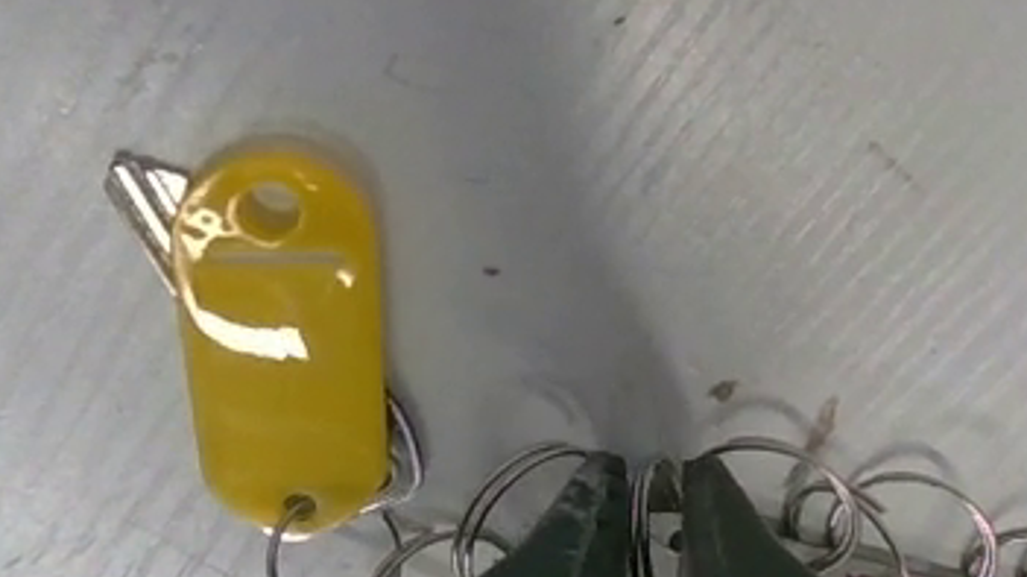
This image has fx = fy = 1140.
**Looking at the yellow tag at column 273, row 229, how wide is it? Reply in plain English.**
The yellow tag at column 273, row 229 measures 2.2 cm across.

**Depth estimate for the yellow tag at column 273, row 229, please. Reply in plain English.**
In this image, the depth of the yellow tag at column 273, row 229 is roughly 12.3 cm.

